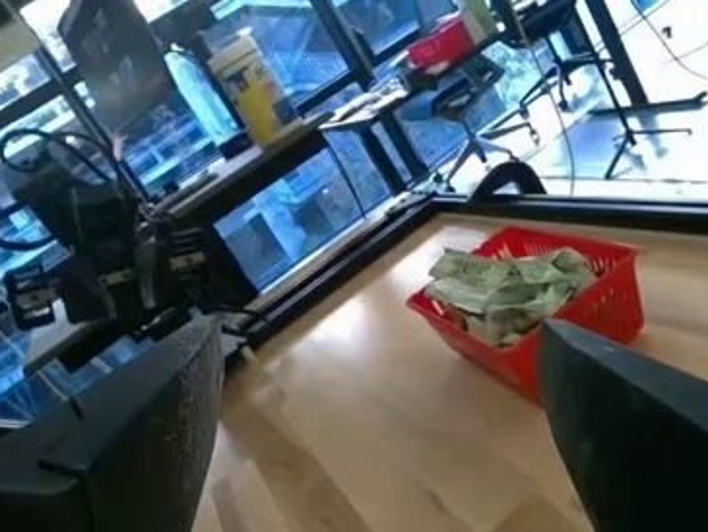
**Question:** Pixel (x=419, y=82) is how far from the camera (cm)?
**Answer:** 267.5 cm.

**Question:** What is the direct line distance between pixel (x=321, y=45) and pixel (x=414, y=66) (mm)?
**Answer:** 862 mm.

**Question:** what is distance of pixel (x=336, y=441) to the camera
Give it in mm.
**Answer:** 501 mm.

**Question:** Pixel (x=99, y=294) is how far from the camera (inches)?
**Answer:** 21.3 in.

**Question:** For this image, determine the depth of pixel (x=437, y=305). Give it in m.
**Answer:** 0.519 m.

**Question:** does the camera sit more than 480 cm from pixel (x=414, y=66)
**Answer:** No.

